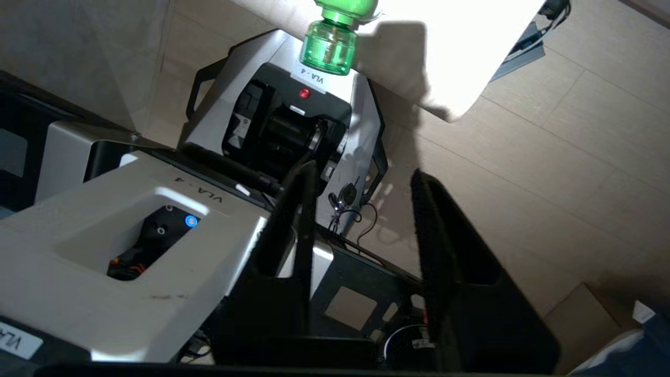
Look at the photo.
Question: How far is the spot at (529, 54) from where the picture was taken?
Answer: 96.5 centimeters

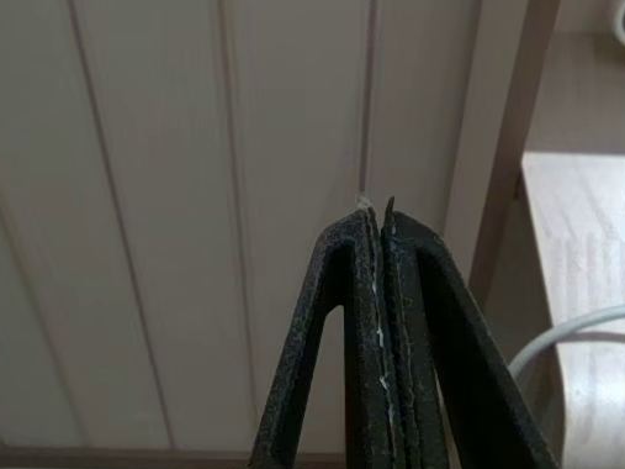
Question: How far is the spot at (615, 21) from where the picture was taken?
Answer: 54.3 centimeters

